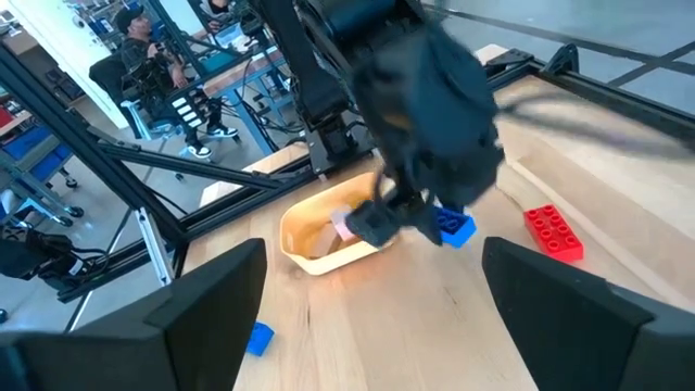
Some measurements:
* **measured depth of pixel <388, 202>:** 13.0 inches
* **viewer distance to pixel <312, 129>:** 24.3 inches
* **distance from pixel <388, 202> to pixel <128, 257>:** 23.9 inches
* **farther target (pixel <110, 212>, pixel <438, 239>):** Pixel <110, 212>
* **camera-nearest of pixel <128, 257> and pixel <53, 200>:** Pixel <128, 257>
